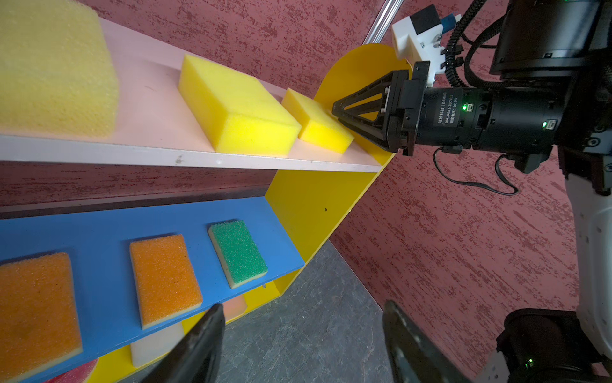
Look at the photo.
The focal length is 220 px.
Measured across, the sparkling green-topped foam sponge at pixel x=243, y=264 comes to 6.8 cm.
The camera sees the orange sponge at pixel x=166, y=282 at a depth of 30.2 cm.
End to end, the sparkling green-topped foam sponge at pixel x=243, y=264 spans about 11.8 cm.
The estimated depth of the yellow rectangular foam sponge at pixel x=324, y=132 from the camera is 25.4 cm.
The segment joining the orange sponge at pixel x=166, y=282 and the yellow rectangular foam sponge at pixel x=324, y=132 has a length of 28.9 cm.
